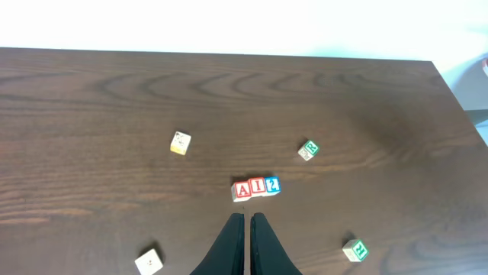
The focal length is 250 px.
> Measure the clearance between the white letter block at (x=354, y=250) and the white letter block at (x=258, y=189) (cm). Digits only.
19.0
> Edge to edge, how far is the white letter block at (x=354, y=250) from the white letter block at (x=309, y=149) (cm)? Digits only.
18.0
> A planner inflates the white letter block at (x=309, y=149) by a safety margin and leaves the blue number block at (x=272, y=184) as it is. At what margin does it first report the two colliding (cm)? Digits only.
9.7
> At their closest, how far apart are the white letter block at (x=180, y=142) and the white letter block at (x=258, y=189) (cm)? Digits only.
13.1
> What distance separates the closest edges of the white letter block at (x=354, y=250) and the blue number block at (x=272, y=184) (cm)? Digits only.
17.0
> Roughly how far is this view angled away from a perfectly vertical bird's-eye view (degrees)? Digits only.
30
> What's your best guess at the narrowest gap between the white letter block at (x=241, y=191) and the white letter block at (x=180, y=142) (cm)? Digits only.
10.8
